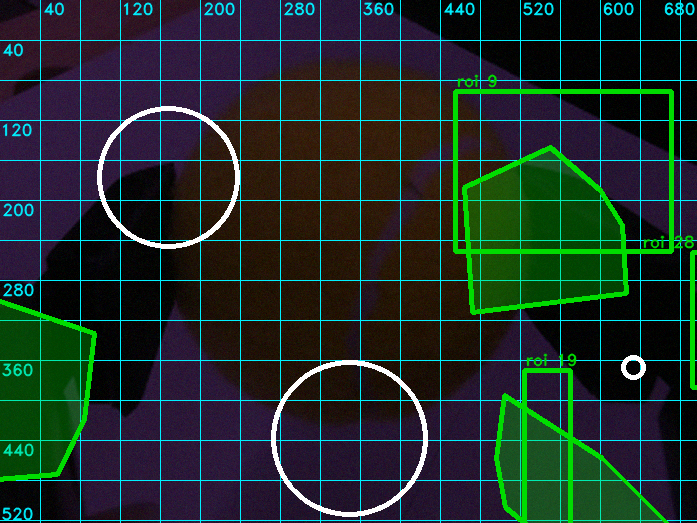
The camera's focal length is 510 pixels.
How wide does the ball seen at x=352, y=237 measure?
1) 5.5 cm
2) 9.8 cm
1) 5.5 cm
